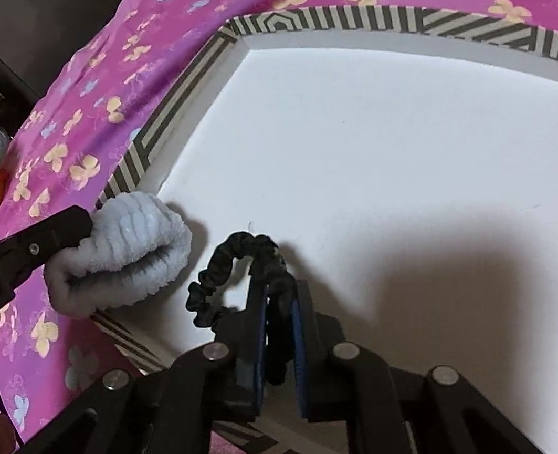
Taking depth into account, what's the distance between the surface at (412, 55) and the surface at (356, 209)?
11.6 cm
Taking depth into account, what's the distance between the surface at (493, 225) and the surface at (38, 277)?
33.8 cm
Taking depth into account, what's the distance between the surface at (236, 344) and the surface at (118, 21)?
63.5 cm
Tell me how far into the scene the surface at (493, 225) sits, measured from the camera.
12.0 cm
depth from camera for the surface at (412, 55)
17.3 cm
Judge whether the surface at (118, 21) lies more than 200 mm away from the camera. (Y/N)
Y
